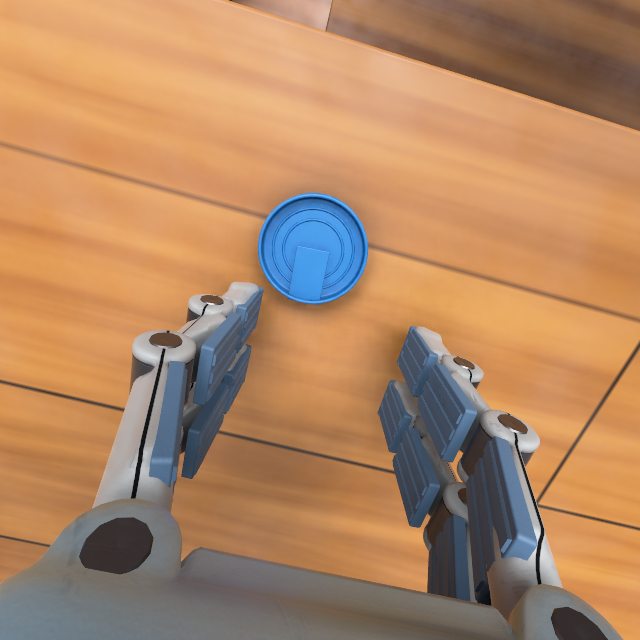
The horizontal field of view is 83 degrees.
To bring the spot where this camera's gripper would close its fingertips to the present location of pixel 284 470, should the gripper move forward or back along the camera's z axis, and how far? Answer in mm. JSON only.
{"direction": "forward", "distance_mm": 60}

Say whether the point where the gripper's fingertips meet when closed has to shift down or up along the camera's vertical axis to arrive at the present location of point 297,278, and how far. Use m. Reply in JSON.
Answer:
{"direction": "up", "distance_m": 0.040}

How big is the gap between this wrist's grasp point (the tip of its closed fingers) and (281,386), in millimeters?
47

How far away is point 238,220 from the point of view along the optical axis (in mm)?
158

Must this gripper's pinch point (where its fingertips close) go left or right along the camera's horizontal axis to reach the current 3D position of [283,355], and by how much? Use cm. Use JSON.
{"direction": "left", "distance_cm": 2.0}

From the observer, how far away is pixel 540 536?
0.217 ft

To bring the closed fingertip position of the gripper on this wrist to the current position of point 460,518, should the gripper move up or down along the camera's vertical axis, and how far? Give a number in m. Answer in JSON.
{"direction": "down", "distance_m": 0.034}

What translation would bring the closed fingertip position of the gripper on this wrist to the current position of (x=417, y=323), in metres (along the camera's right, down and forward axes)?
(0.045, -0.020, 0.026)

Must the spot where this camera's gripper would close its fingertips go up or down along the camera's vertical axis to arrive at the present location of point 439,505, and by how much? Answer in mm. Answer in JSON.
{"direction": "down", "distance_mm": 35}

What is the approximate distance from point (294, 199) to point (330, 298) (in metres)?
0.043

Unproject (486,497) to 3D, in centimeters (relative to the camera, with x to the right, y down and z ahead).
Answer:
(3.8, 4.0, 8.2)

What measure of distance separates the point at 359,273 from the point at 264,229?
43mm

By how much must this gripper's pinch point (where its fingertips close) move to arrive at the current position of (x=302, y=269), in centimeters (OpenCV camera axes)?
(-0.9, -4.3, 0.6)

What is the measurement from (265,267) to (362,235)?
0.139ft

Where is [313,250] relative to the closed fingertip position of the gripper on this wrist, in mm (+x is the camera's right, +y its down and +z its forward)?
(-4, -51, 3)

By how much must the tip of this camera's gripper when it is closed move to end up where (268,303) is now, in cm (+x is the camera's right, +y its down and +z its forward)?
(-2.6, -3.0, 2.4)

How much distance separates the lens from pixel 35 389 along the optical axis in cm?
19.2

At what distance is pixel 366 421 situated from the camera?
19.4 centimetres

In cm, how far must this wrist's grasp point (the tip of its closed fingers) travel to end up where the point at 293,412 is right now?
5.6

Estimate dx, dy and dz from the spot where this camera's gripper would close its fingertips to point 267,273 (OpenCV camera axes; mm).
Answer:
(-24, -41, 6)
